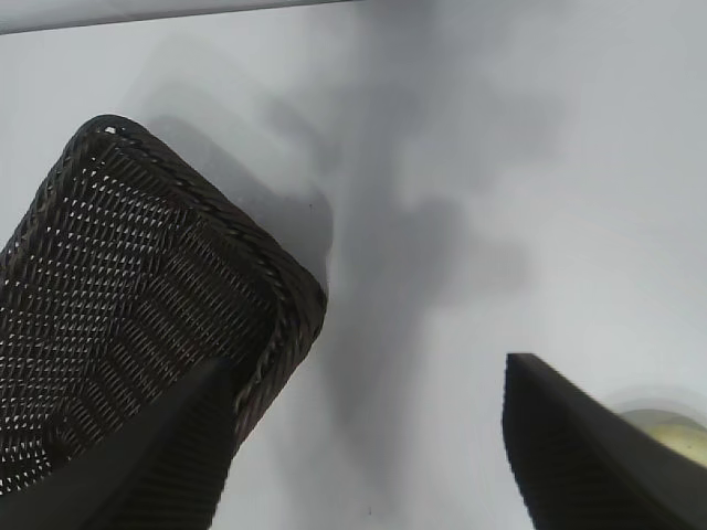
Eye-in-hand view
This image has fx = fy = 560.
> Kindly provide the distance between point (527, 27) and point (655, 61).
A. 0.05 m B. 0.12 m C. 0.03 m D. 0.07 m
D.
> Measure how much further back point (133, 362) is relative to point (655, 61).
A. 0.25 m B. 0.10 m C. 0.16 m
B.
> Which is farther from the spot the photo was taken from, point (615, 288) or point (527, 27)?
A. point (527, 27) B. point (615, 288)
A.
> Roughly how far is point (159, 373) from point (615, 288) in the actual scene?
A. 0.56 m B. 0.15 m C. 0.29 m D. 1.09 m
C.
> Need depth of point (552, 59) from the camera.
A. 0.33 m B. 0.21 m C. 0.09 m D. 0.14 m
A.
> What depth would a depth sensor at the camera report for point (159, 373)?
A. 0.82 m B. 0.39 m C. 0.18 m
B.
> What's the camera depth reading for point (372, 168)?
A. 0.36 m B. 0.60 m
A.
